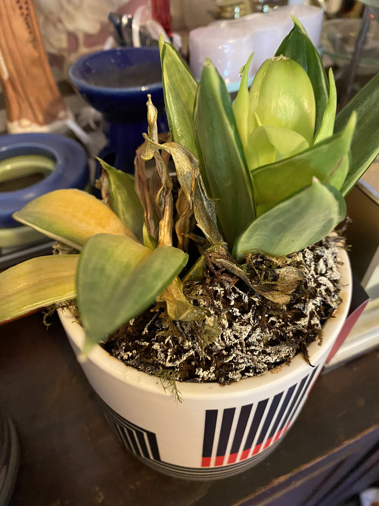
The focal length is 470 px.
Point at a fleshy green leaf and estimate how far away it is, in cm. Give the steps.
Pixel: (222, 154)
Opposite edges: (205, 61), (231, 245)
Size in the image = sqrt((231 - 205)^2 + (245 - 61)^2) = 186 px
Real size ≈ 7.3 cm
Depth = focal length * real size / size in the image = 470 * 7.3 / 186 = 18.4 cm
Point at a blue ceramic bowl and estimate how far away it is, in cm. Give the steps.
Pixel: (117, 96)
Opposite edges: (70, 68), (163, 99)
Size in the image = sqrt((163 - 70)^2 + (99 - 68)^2) = 98 px
Real size ≈ 7.3 cm
Depth = focal length * real size / size in the image = 470 * 7.3 / 98 = 35.0 cm
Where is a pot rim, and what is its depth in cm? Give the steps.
Pixel: (214, 387)
Opposite edges: (99, 369), (335, 336)
Size in the image = sqrt((335 - 99)^2 + (369 - 336)^2) = 238 px
Real size ≈ 10.7 cm
Depth = focal length * real size / size in the image = 470 * 10.7 / 238 = 21.1 cm
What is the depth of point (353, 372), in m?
0.347
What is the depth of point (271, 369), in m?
0.214
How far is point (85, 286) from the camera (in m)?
0.155
